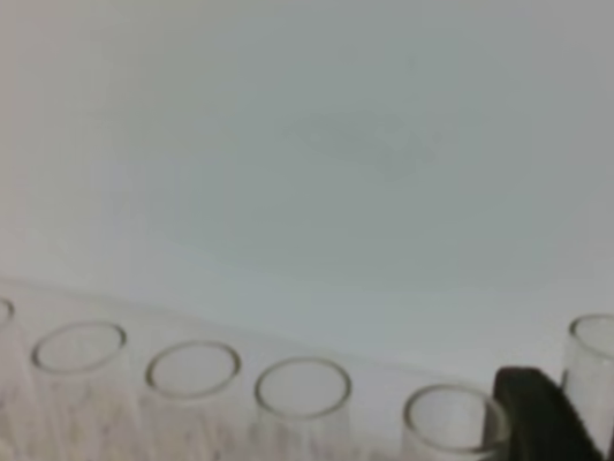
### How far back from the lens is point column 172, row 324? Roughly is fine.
0.41m.

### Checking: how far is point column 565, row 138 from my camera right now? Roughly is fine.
0.32m.

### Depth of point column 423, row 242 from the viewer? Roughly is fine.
0.36m.

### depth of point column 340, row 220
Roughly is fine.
0.37m.

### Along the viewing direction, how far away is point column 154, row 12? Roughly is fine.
0.36m.

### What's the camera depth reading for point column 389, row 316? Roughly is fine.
0.38m.

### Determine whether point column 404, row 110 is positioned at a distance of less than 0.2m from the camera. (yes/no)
No.

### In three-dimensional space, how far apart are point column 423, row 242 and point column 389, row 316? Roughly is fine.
0.05m.

